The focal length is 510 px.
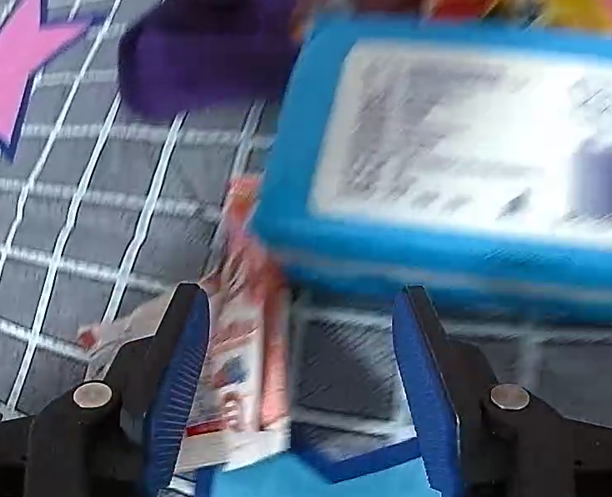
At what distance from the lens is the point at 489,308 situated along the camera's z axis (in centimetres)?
17.1

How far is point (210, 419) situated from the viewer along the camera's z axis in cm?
17.7

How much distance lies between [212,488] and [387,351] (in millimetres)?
83

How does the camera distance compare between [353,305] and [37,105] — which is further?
[37,105]

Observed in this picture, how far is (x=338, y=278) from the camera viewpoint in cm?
17.6

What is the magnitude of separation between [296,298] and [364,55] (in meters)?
0.094

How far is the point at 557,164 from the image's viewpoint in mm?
135

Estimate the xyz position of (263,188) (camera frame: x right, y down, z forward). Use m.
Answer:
(-0.013, -0.019, 0.159)

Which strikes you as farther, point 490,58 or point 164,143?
point 164,143

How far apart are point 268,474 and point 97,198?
0.154m

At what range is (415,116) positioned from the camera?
0.152 meters

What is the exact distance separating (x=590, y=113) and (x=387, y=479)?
139 mm

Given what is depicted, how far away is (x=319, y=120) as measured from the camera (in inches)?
6.32

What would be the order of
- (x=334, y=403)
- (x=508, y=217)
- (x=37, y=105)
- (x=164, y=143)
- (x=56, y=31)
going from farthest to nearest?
(x=56, y=31), (x=37, y=105), (x=164, y=143), (x=334, y=403), (x=508, y=217)

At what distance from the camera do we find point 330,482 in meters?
0.172

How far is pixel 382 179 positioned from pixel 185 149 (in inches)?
4.99

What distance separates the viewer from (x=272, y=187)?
0.158m

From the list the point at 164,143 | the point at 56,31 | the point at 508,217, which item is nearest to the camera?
the point at 508,217

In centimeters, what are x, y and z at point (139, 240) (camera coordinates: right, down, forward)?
(-7.6, -0.2, 22.8)

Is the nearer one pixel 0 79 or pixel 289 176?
pixel 289 176

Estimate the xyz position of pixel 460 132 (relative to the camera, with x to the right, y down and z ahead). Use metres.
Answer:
(0.047, -0.034, 0.146)

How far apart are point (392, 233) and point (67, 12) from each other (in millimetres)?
311

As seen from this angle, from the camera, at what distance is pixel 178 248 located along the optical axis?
0.221 meters
